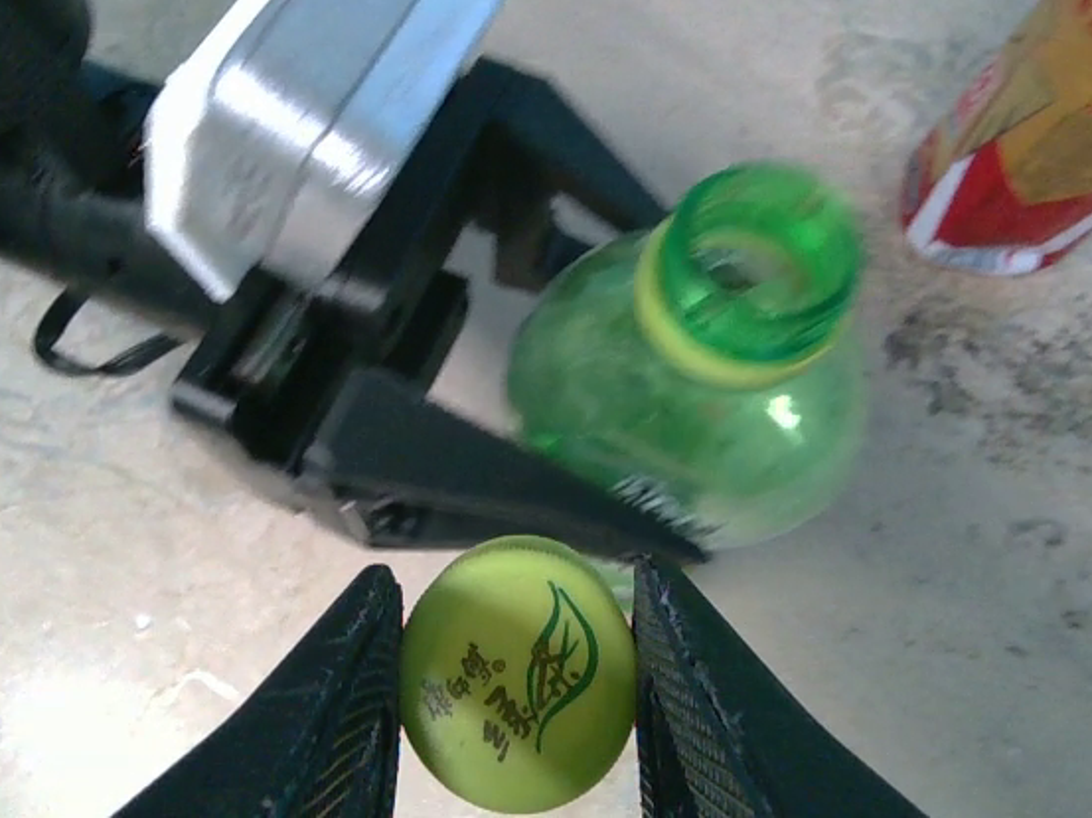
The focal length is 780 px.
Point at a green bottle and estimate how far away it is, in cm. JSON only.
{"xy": [686, 372], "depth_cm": 11.7}
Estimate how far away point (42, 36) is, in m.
0.133
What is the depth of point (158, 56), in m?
0.408
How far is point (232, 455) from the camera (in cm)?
15.1
